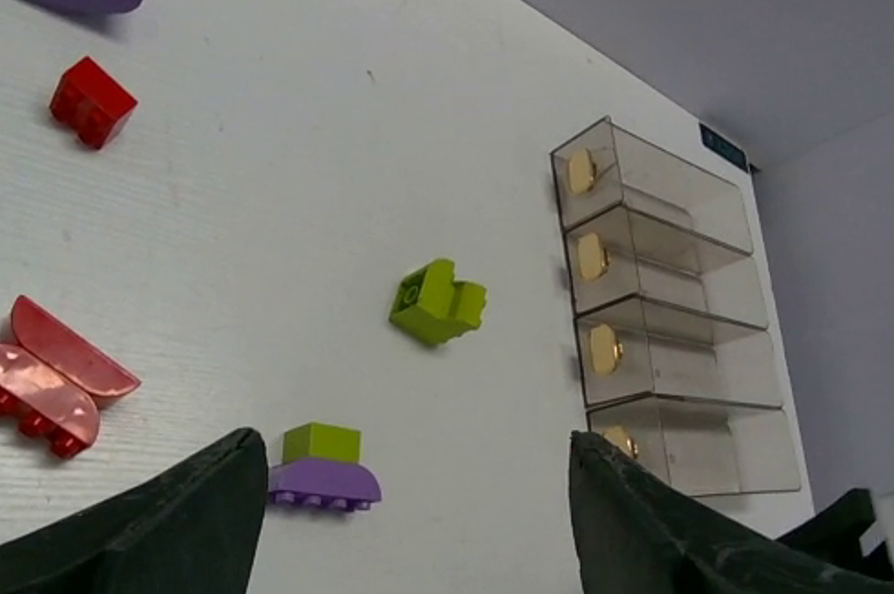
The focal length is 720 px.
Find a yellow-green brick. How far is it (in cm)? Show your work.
Position in the image: (438, 303)
Endpoints: (404, 280), (477, 329)
Span in pixels = √((477 - 404)² + (329 - 280)²) = 88 px
True span ≈ 6.1 cm
Depth = focal length × true span / span in pixels = 720 × 6.1 / 88 = 49.9 cm
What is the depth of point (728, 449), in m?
0.713
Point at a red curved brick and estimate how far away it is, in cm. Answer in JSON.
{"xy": [35, 378], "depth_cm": 30.8}
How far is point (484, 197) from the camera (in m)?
0.572
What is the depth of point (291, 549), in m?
0.395
